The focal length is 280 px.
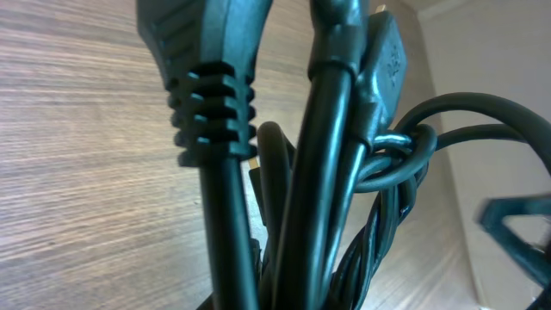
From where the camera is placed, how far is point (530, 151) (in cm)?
61.6

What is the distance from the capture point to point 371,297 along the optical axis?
0.41 m

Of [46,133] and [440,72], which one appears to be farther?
[440,72]

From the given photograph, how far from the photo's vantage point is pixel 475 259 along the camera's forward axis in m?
0.71

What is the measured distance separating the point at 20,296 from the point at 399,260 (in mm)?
490

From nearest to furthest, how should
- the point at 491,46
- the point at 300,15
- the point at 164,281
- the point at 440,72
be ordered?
the point at 164,281 < the point at 300,15 < the point at 491,46 < the point at 440,72

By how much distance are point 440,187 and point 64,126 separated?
0.72m

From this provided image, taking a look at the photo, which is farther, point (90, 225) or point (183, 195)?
point (183, 195)

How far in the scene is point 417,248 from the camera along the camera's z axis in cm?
53.2

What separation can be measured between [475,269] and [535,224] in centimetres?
18.0

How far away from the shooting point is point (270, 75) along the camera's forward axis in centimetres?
34.7

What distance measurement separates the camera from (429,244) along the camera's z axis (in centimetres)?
56.6

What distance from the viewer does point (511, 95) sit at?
0.63m

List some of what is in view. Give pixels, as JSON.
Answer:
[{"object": "cables", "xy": [331, 172]}, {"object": "ribbed plug", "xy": [207, 95]}]

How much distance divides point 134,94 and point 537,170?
2.618 feet

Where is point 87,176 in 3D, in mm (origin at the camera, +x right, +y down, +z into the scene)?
(-139, 16, 204)

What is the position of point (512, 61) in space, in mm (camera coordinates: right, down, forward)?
(533, -212, 622)

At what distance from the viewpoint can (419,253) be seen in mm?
534
